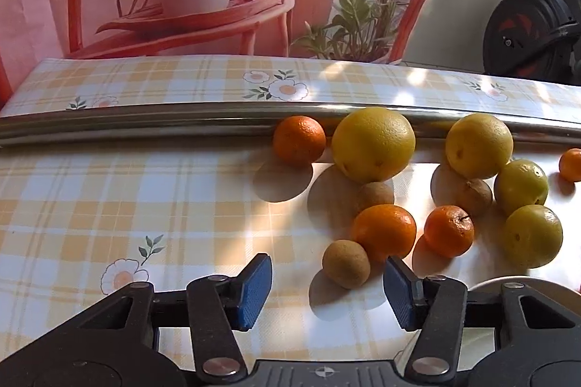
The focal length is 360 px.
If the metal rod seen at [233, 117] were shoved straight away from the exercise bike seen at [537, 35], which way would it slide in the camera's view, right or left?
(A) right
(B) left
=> (B) left
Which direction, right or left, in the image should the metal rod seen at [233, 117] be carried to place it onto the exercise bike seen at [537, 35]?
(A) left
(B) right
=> (B) right
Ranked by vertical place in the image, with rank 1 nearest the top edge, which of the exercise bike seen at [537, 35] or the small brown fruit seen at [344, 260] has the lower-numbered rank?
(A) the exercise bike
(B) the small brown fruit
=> (A) the exercise bike
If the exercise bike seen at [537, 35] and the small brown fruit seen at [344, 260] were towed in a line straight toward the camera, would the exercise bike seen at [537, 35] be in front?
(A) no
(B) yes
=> (A) no
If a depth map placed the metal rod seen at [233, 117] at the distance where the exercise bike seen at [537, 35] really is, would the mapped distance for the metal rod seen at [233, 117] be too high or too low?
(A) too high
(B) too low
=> (A) too high
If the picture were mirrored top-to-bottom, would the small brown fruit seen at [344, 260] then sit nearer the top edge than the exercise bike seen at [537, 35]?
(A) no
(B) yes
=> (B) yes
